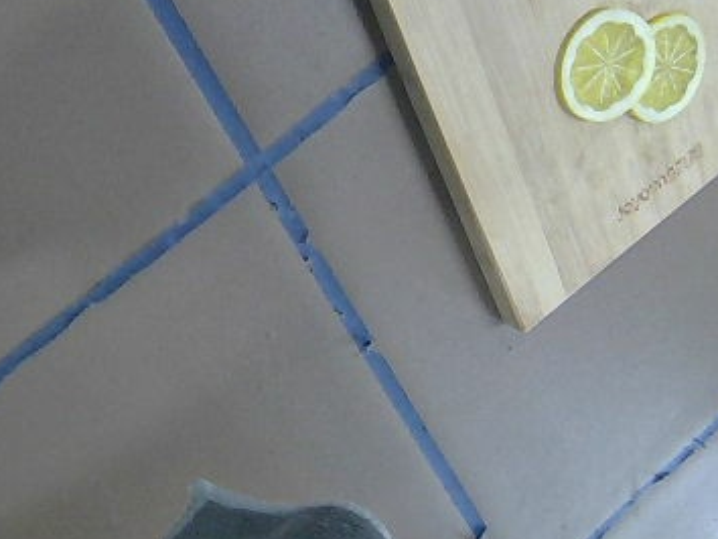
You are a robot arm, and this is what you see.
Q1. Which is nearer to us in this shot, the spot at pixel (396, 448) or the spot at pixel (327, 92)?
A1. the spot at pixel (327, 92)

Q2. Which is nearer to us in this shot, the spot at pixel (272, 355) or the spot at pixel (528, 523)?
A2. the spot at pixel (272, 355)

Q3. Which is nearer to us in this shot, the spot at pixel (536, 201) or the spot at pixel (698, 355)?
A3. the spot at pixel (536, 201)

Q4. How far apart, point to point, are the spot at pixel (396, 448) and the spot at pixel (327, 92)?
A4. about 8.6 inches

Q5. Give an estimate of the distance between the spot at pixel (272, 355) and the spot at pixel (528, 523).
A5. about 10.0 inches

